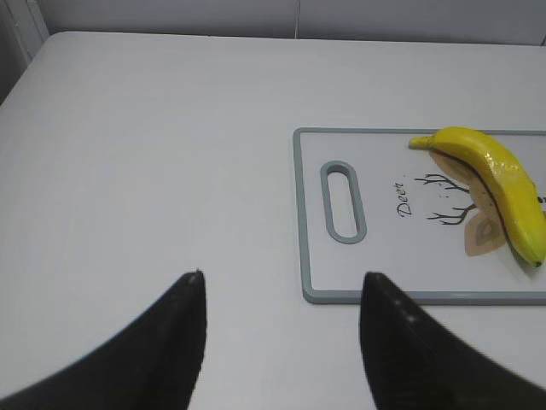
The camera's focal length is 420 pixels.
**Question:** Does the end effector need a leftward or rightward shift to align with the banana seen at [513, 190]?
**Answer:** right

**Question:** how far in front of the tool tip is the banana seen at [513, 190], along the approach
Report lengths in cm.
**Answer:** around 29.4 cm

